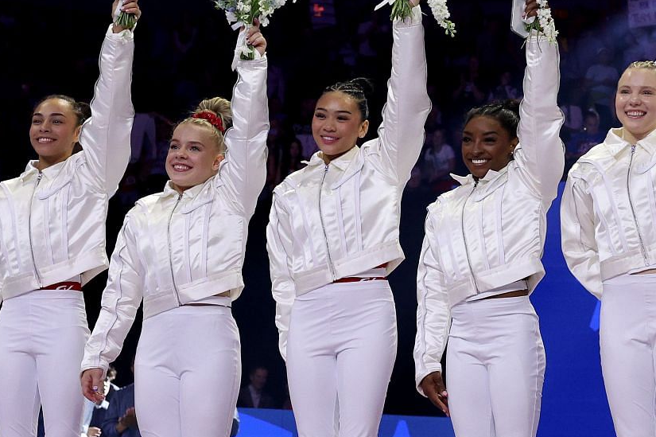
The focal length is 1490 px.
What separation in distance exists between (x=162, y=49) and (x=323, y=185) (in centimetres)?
1212

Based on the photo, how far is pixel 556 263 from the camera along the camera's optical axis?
1125cm

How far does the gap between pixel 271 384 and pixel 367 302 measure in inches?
261

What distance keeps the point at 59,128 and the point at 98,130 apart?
0.96ft

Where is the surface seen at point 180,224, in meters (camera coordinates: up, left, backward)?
(-0.02, 0.64, -6.50)

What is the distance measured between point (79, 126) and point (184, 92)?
9534mm

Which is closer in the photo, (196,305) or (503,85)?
(196,305)

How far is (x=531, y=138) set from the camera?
615 cm

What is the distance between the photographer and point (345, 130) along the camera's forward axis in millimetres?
6397

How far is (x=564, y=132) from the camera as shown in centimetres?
1356

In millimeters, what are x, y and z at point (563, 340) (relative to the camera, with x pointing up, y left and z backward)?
(-917, -1774, -11182)

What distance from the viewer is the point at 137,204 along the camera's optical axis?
676cm

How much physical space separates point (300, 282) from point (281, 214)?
322mm

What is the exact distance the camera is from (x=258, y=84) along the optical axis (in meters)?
6.57

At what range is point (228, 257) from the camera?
6.40 meters

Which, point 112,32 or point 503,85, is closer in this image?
point 112,32

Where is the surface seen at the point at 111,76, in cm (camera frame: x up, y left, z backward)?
(63, 96, -665)

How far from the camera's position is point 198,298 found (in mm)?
6350

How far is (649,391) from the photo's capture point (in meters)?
5.71

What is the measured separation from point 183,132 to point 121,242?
0.56 meters
